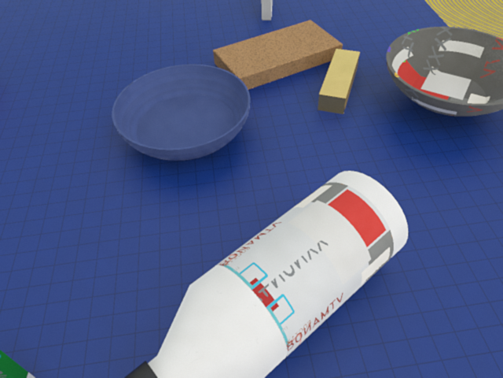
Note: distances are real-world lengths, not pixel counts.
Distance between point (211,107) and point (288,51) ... 11.4 centimeters
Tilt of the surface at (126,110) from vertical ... 30 degrees
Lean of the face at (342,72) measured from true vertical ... 90 degrees
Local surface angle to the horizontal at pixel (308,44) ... 0 degrees
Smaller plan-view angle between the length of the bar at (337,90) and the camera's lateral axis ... 72 degrees
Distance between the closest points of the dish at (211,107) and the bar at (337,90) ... 6.9 centimeters
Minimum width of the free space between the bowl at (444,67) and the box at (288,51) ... 6.3 centimeters
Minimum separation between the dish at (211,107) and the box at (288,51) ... 1.4 centimeters
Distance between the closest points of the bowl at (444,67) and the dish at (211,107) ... 13.2 centimeters
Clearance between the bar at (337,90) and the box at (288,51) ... 0.7 centimeters
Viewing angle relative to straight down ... 42 degrees
